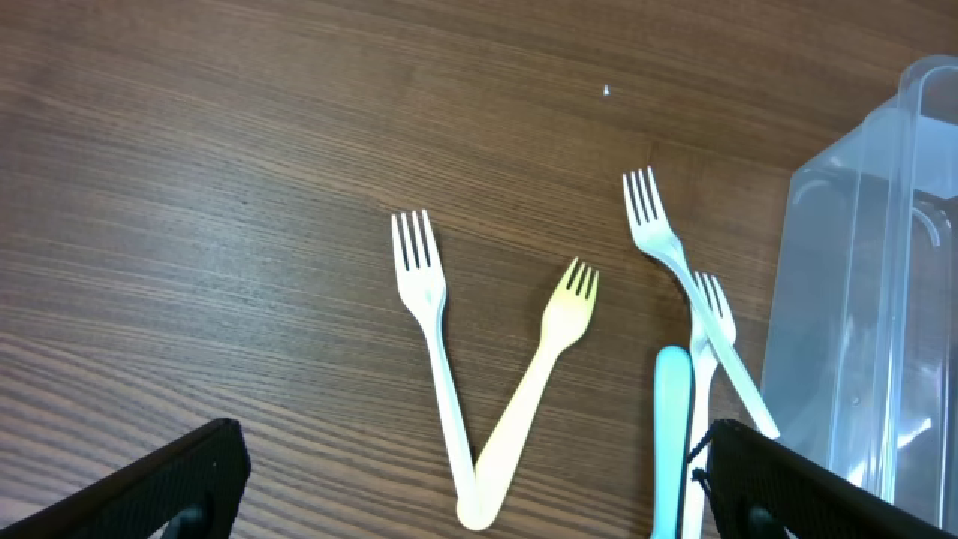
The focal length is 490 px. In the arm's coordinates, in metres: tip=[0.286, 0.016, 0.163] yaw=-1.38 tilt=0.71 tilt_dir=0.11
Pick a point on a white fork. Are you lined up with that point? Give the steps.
White fork: at (436, 345)
Spot straight below the gripper: (455, 414)
Error right in the image ≈ -0.011 m
Error up in the image ≈ 0.037 m
Image right, in the arm's axes = (cos(yaw), sin(yaw)) = (cos(-1.38), sin(-1.38)) = (0.190, -0.982)
Image up, in the arm's axes = (-sin(yaw), cos(yaw)) = (0.982, 0.190)
Move = error right × image right + error up × image up = -0.011 × (0.190, -0.982) + 0.037 × (0.982, 0.190) = (0.034, 0.018) m
Target = tip + move = (0.286, 0.016) + (0.034, 0.018) = (0.320, 0.034) m
Length of the move = √(0.034² + 0.018²) = 0.038 m
Lined up (within 0.02 m)? 0.038 ≥ 0.02, so no
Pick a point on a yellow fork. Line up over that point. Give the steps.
Yellow fork: at (539, 376)
Spot straight below the gripper: (455, 414)
Error right in the image ≈ 0.046 m
Error up in the image ≈ 0.021 m
Image right, in the arm's axes = (cos(yaw), sin(yaw)) = (cos(-1.38), sin(-1.38)) = (0.190, -0.982)
Image up, in the arm's axes = (-sin(yaw), cos(yaw)) = (0.982, 0.190)
Move = error right × image right + error up × image up = 0.046 × (0.190, -0.982) + 0.021 × (0.982, 0.190) = (0.029, -0.041) m
Target = tip + move = (0.286, 0.016) + (0.029, -0.041) = (0.315, -0.025) m
Length of the move = √(0.029² + (-0.041)²) = 0.050 m
Already lined up (within 0.02 m)? 0.050 ≥ 0.02, so no
